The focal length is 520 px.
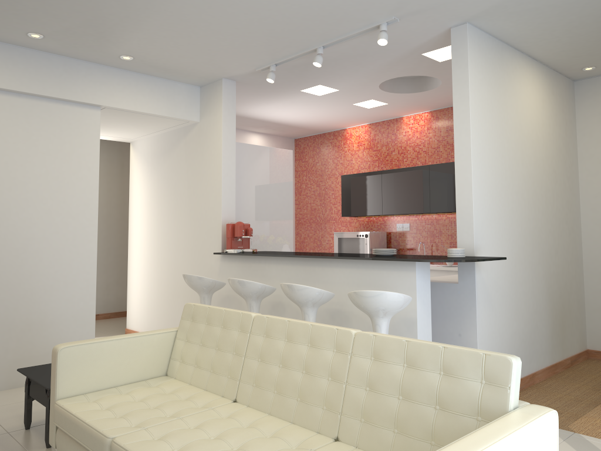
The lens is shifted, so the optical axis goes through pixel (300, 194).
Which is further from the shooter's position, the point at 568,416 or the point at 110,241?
the point at 110,241

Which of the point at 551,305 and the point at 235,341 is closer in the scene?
the point at 235,341

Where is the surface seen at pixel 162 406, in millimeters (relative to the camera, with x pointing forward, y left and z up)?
(2908, 770, -1182)

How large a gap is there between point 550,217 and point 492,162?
1318 millimetres

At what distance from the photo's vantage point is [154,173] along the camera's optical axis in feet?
23.0

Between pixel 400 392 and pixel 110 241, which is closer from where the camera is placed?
pixel 400 392

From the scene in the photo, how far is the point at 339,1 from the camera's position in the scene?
403 centimetres

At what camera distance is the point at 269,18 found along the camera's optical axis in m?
4.33

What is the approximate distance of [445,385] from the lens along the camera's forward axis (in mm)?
2099

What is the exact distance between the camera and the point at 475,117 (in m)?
4.42

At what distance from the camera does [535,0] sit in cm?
403

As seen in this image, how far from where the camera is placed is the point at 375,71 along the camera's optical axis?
5735mm

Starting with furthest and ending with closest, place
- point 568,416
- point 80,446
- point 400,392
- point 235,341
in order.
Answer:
1. point 568,416
2. point 235,341
3. point 80,446
4. point 400,392

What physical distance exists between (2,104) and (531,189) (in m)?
5.13

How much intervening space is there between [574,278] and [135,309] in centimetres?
557

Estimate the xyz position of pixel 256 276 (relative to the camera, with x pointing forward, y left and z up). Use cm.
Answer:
(532, 45, -83)

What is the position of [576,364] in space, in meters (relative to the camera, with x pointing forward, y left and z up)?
(5.57, -2.95, -1.82)

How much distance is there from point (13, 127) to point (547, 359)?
562cm

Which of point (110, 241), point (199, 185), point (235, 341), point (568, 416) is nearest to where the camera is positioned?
point (235, 341)

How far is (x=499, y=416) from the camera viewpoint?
6.28 ft

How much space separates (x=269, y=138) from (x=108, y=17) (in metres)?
5.06

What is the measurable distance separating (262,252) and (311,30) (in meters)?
2.34

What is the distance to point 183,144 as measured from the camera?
6499 mm
